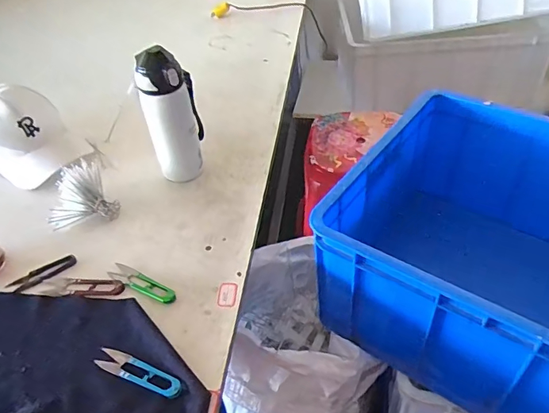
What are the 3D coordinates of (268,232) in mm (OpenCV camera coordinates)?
(-17, 75, 1329)

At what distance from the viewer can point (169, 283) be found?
0.64 m

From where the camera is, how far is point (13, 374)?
562 millimetres

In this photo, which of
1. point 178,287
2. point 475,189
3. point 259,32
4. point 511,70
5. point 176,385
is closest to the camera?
point 176,385

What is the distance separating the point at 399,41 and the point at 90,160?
92.4 centimetres

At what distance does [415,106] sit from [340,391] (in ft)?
1.60

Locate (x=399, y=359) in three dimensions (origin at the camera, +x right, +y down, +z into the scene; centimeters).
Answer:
(19.7, 24.1, 72.1)

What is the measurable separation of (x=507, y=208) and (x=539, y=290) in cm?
15.7

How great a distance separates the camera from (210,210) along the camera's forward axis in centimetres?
74.3

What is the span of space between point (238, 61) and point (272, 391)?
0.73 meters

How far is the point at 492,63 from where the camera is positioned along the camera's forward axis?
51.91 inches

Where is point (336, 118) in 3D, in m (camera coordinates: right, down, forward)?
(0.168, -0.237, 1.235)

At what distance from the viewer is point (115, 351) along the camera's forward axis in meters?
0.57

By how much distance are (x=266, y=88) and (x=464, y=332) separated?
64.3cm

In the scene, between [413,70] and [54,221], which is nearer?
[54,221]

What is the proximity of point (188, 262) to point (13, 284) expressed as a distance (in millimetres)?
263

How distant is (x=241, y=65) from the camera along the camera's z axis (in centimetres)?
106.3

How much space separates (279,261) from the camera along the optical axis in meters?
0.85

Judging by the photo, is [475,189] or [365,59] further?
[365,59]

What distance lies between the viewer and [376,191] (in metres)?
0.75

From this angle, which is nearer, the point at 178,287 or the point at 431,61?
the point at 178,287

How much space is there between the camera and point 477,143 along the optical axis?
0.80 metres

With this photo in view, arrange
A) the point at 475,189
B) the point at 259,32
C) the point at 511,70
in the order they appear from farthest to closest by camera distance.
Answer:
1. the point at 511,70
2. the point at 259,32
3. the point at 475,189
